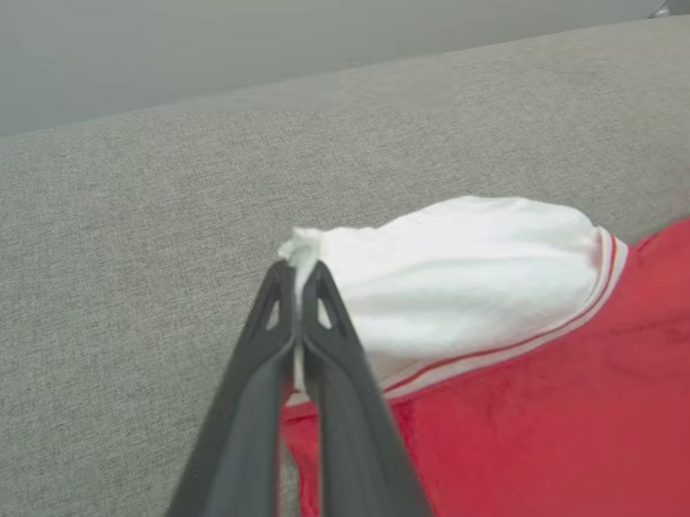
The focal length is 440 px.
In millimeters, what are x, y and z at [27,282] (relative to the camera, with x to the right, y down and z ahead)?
(-165, 13, 203)

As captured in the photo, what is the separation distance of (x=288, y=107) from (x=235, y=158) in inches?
2.73

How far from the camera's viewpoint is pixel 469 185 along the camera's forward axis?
28.8 cm

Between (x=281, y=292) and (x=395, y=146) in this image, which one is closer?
(x=281, y=292)

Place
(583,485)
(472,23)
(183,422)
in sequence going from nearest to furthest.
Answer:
(183,422), (583,485), (472,23)

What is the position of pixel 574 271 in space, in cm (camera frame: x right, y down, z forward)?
(8.3, 0.4, 17.1)

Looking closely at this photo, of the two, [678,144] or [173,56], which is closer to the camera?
[678,144]

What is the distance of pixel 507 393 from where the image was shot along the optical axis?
220mm

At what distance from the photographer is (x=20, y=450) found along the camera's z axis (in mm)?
167

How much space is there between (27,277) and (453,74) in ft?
1.144

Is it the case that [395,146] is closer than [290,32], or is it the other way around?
[395,146]

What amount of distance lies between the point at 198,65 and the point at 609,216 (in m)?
0.448

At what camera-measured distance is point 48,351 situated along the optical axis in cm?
18.8

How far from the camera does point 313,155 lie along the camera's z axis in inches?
11.15

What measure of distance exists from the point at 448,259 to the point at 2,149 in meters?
0.298

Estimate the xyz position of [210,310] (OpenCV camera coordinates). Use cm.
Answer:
(-6.9, 2.6, 21.4)

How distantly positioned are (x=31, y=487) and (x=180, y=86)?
47.1cm

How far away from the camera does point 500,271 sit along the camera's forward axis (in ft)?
0.528

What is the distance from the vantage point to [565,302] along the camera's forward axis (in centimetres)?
16.6

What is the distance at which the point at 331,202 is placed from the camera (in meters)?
0.262

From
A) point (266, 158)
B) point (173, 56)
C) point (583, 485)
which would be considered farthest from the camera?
point (173, 56)

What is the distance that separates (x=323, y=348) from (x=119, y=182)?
225 millimetres

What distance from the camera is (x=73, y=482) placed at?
6.53 inches
